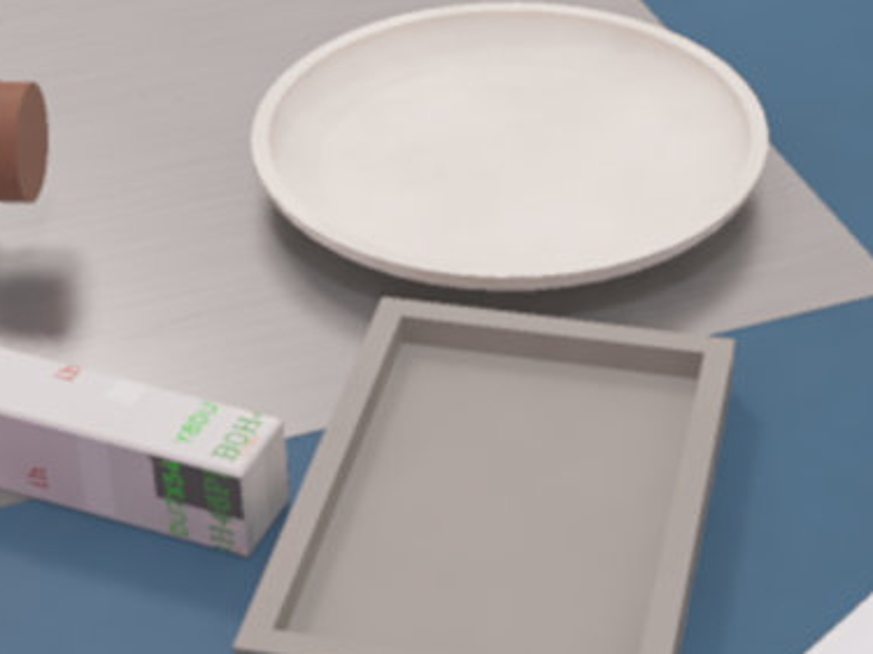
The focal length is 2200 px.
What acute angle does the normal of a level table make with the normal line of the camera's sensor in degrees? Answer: Approx. 53 deg.
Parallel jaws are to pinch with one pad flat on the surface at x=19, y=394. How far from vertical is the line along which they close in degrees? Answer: Approx. 0 deg.
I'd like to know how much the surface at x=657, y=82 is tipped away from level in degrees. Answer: Approx. 24 deg.
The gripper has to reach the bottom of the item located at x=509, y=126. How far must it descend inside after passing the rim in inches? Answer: Approx. 0.4 in.
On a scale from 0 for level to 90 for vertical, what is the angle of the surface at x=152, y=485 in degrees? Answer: Approx. 90 deg.
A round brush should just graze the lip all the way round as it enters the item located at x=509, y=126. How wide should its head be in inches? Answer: Approx. 4.9 in.
